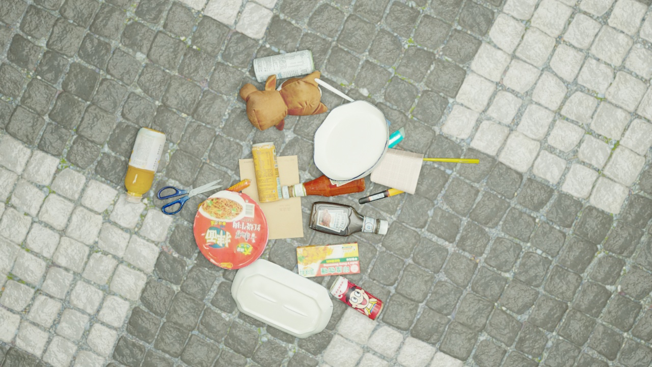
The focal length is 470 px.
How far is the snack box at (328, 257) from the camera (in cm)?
118.7
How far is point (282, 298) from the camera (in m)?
1.160
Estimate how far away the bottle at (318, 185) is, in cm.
116.4
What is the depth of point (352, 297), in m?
1.149
